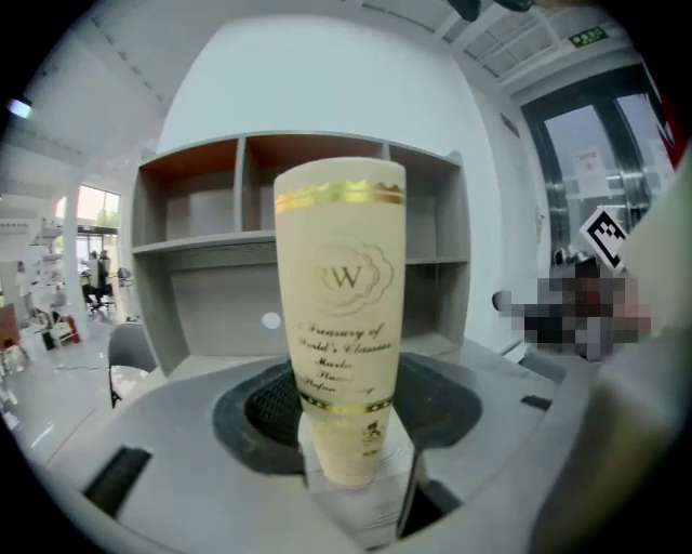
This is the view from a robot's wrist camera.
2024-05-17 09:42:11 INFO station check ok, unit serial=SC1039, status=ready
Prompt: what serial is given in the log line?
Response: the serial in the log is SC1039.

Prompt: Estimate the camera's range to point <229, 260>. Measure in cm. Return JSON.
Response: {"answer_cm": 35.7}

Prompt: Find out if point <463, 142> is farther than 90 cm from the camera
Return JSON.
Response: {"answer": false}

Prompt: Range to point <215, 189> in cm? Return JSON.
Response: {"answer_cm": 31.4}

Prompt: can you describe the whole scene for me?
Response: a cream-colored item with gold bands and printed text stands upright on a grey desk, with a mostly empty grey shelf unit behind it. around it is a bright indoor space with white walls, glass doors on the right and a chair on the left. the view is rounded and warped like a fisheye lens, and a patch on the right is pixelated.

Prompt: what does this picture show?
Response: it's a fisheye view of a cream book-like item with gold trim standing on a desk in front of an empty shelf unit.

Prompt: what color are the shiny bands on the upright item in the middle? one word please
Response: gold

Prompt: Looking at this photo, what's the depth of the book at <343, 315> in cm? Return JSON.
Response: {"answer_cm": 5.0}

